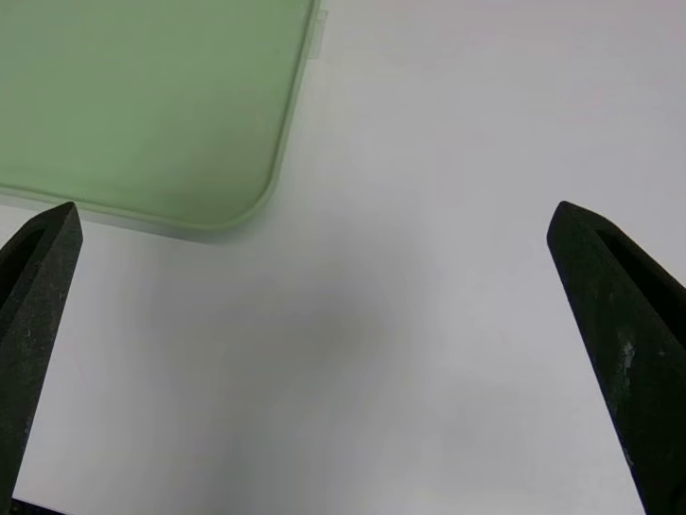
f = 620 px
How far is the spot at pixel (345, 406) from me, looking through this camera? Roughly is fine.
The distance from the camera to the spot at pixel (345, 406) is 11 in.
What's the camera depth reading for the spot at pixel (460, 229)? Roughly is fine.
From where the picture was taken, the spot at pixel (460, 229) is about 12 in away.
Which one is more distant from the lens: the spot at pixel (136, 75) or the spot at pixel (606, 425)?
Between the spot at pixel (136, 75) and the spot at pixel (606, 425), the one lying at greater depth is the spot at pixel (136, 75).
